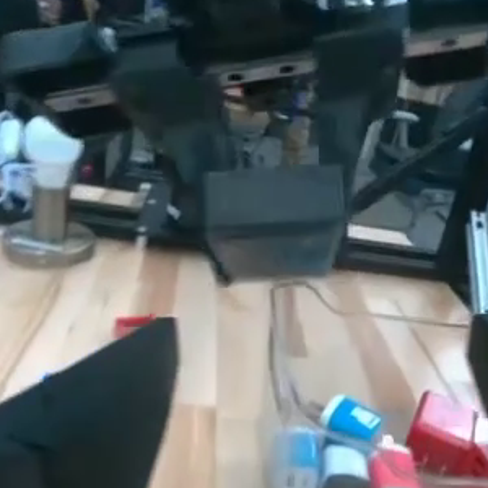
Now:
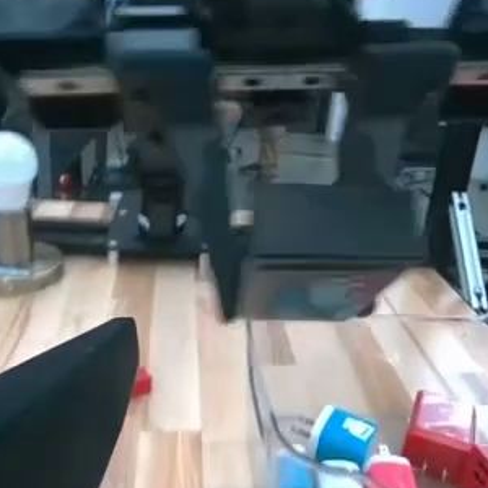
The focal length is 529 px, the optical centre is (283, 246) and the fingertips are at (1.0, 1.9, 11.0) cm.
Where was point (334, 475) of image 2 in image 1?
[341, 454]
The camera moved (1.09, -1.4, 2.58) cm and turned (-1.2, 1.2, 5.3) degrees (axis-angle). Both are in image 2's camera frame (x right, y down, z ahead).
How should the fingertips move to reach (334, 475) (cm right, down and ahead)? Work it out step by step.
In image 1: (341, 454)
Lens distortion: small
Corrected for the turn = (341, 454) rotated by (1.2, -1.2, -5.3) degrees = (348, 435)
Shift in y = 435 − 475 = -40 px
Pixels from centre = 435 − 246 = 189 px
Depth = (focal length × move down − pixels from centre × move ahead) / shift = (529 × (-1.4) − 189 × 2.58) / (-40) = (-740.6 − 487.62) / (-40) = -1228.22 / (-40) = 30.7 cm
Right of the camera = (x − centre x) × depth / focal length = (334 − 283) × 30.7 / 529 = 3.0 cm
Down from the camera = (y − centre y) × depth / focal length = (475 − 246) × 30.7 / 529 = 13.3 cm
From the fingertips = (right, down, depth) − fingertips = (3.0, 13.3, 30.7) − (1.0, 1.9, 11.0) = (2.0, 11.4, 19.7) cm
Between the fingers? no
